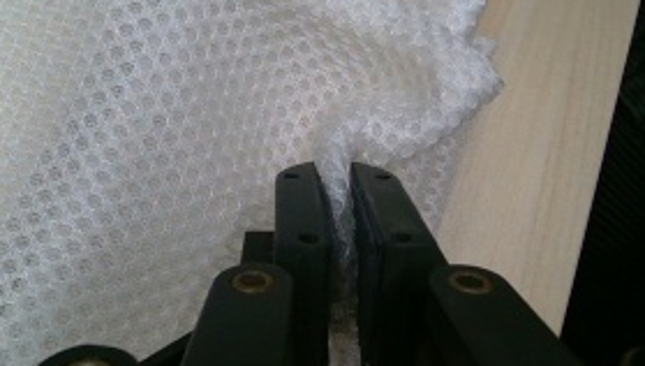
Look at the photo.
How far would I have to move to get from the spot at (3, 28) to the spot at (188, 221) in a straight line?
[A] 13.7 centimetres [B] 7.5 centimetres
B
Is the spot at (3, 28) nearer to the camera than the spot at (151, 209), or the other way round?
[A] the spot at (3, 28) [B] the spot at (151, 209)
B
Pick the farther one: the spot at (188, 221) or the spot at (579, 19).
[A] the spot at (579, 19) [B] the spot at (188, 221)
A
